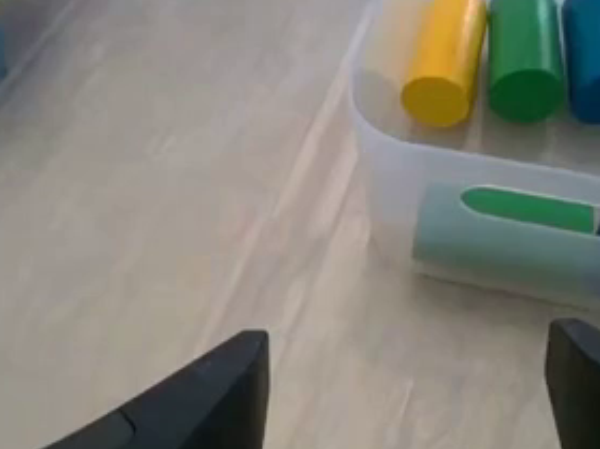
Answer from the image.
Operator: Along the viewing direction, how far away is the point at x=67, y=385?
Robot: approximately 0.252 m
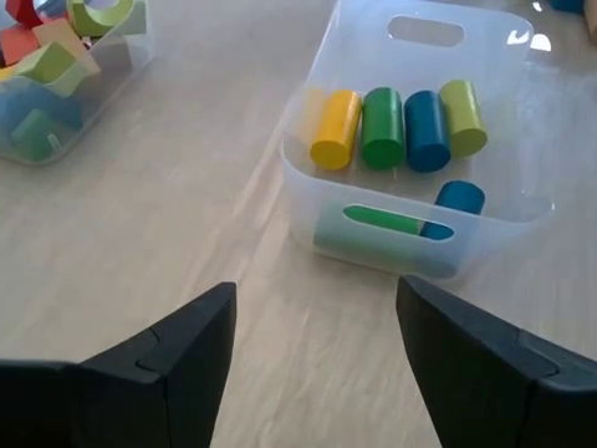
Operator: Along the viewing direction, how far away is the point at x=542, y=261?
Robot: approximately 0.278 m
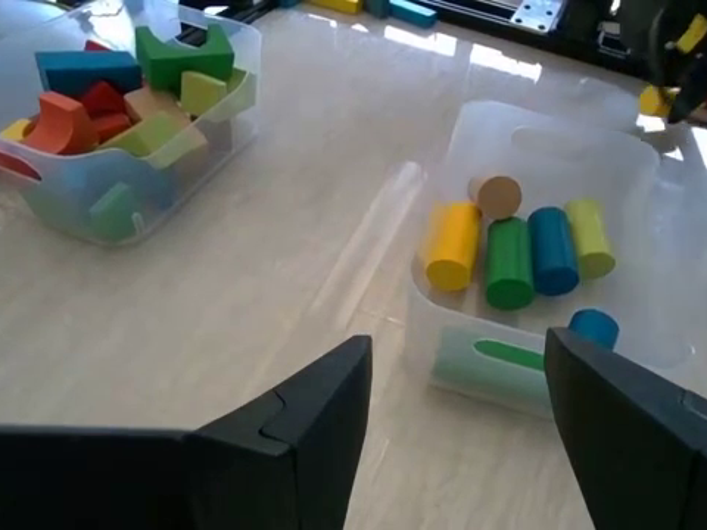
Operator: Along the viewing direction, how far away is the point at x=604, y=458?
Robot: approximately 0.075 m
